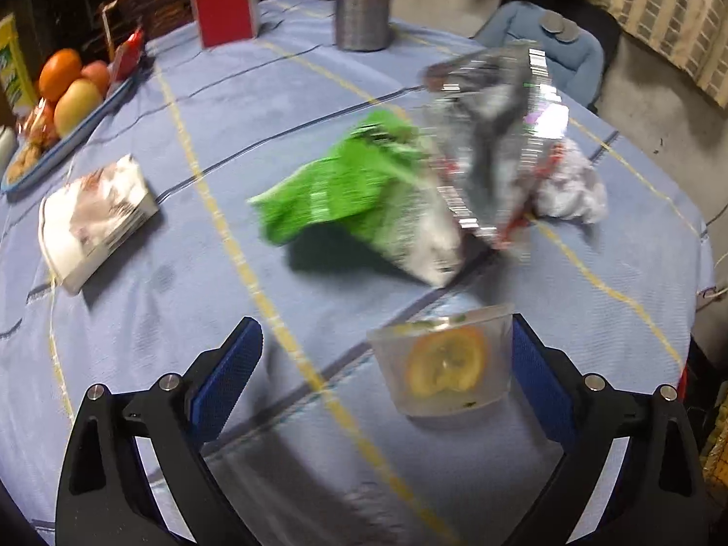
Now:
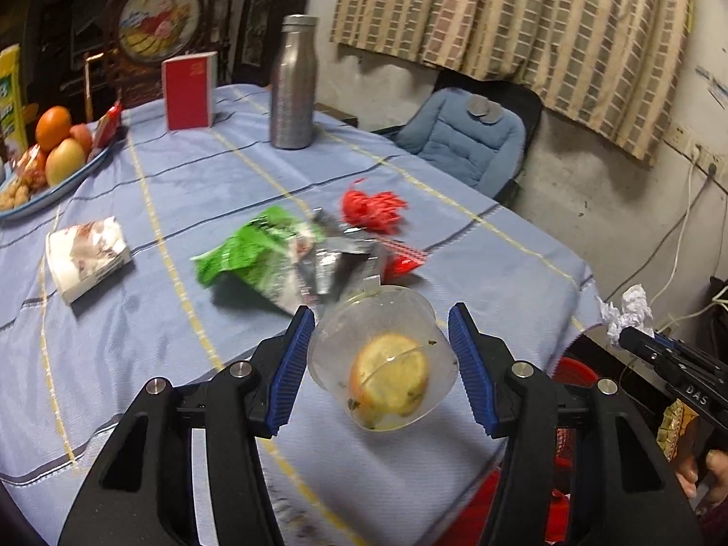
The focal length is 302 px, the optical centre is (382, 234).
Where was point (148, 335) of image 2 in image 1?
[189, 328]
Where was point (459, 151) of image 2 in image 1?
hidden
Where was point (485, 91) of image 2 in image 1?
[558, 8]
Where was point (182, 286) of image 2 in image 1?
[236, 243]
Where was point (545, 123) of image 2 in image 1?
[623, 49]
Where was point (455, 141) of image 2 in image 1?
hidden
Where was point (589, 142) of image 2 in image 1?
[670, 78]
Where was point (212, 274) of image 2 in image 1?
[294, 228]
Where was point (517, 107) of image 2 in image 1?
[593, 29]
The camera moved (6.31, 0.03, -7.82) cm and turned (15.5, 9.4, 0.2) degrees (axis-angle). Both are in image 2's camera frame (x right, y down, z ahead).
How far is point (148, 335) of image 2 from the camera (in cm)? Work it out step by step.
Same point in image 1: (189, 328)
Lens distortion: too large to triangulate
Depth: about 16.6 cm
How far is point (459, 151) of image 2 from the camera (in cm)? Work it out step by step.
Same point in image 1: hidden, so can't triangulate
Depth: about 106.6 cm
